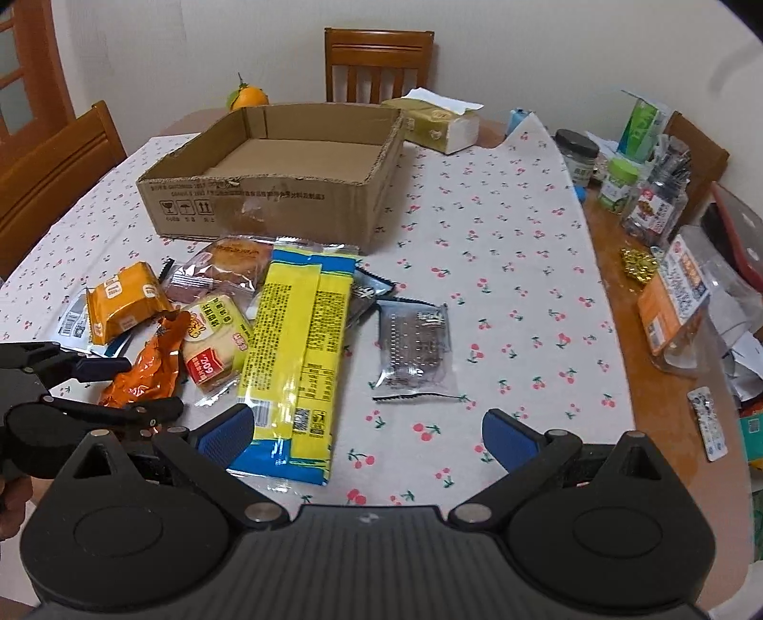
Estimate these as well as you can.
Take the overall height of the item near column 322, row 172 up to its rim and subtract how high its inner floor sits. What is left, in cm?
6.7

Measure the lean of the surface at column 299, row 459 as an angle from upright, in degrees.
74

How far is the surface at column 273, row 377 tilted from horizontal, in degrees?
12

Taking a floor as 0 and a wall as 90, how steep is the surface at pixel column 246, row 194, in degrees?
89

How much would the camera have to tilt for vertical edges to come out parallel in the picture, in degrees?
50

